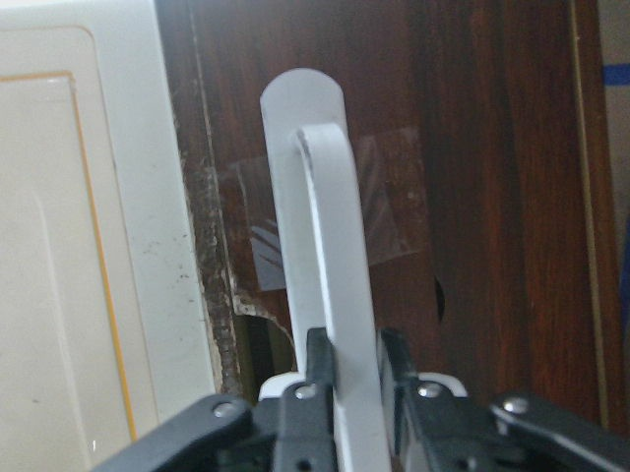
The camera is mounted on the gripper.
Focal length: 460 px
1. Tell me the distance between point (x=508, y=347) and point (x=508, y=317). (in inches) Reply in plain English.
The segment joining point (x=508, y=347) and point (x=508, y=317) has a length of 0.6 in.
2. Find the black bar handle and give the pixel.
I don't see any black bar handle in this image.
3. Point to the white handle, then give the depth in inches.
(x=320, y=197), 5.6 in
4. Could you figure out which of point (x=342, y=189) and point (x=20, y=242) is farther away? Reply in plain English.
Comparing how far point (x=342, y=189) and point (x=20, y=242) are from the camera, the farther is point (x=20, y=242).
